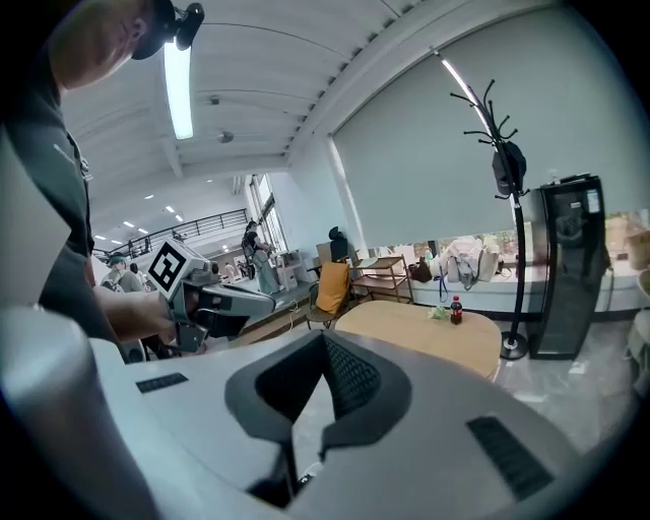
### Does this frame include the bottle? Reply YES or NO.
YES

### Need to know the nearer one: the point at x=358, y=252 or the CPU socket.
I can't spot any CPU socket.

